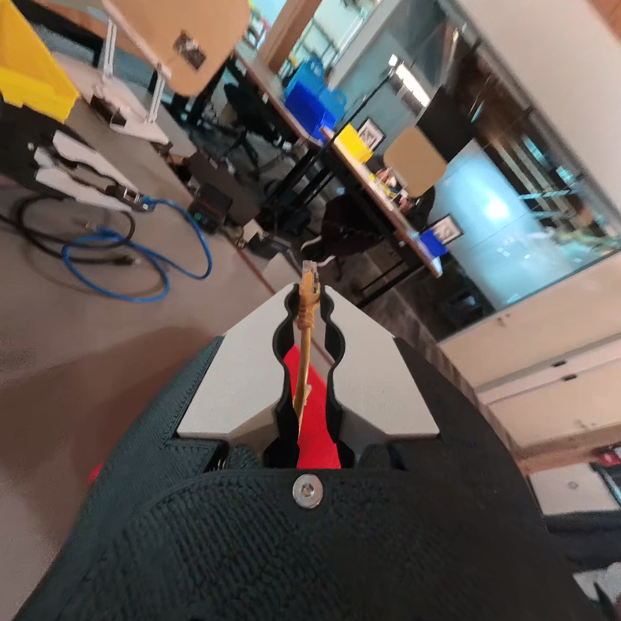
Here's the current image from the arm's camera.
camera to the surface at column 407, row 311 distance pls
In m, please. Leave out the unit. 3.931
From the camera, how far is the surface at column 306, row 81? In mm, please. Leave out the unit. 1922
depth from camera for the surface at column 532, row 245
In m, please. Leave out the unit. 3.260
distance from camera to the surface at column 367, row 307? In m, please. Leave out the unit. 2.928
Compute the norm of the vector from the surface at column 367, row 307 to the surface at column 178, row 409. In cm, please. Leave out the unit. 293.7
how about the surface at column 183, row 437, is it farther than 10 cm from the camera No.
